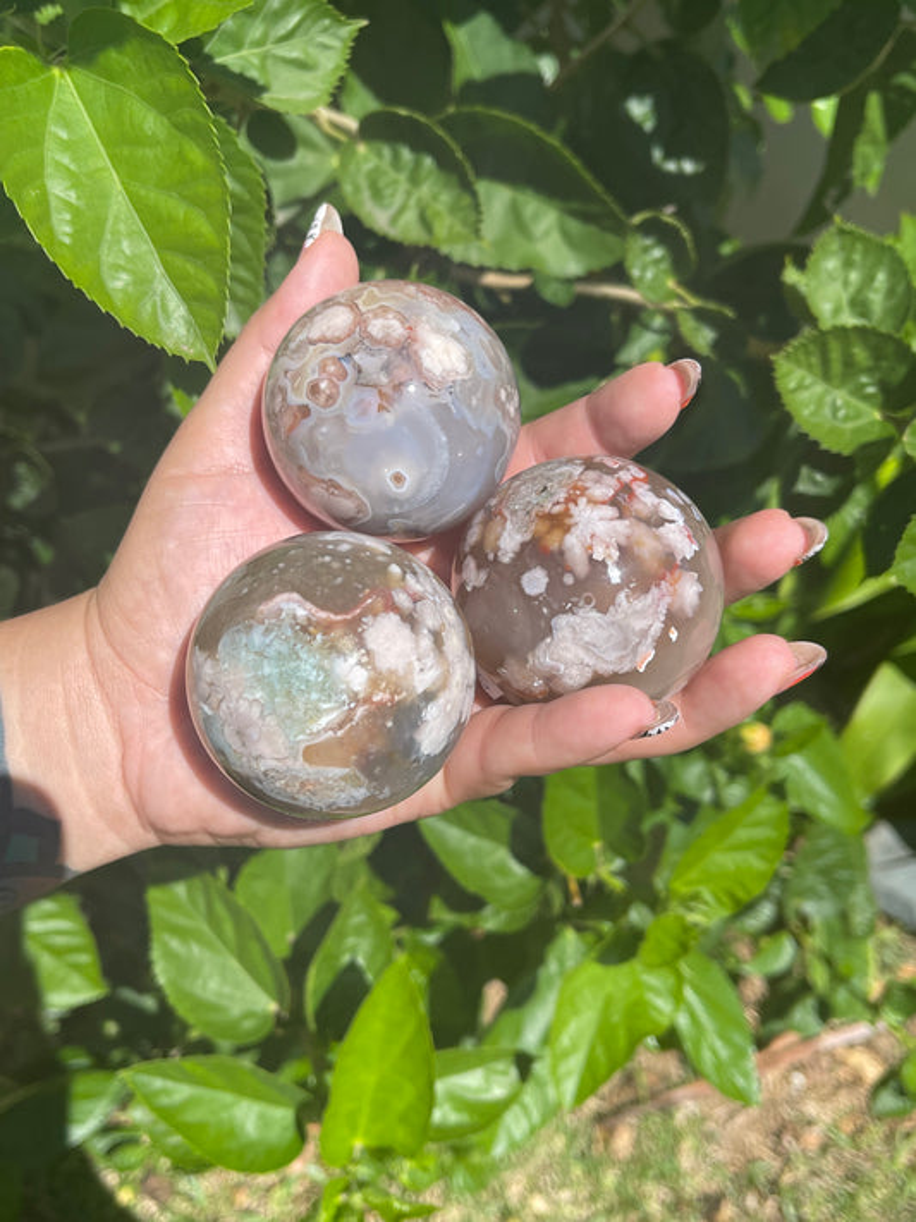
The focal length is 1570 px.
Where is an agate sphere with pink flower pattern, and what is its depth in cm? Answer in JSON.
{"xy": [332, 676], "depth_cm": 37.0}
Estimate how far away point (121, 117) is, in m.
0.34
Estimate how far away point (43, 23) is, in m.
0.36
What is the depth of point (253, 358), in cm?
42.8
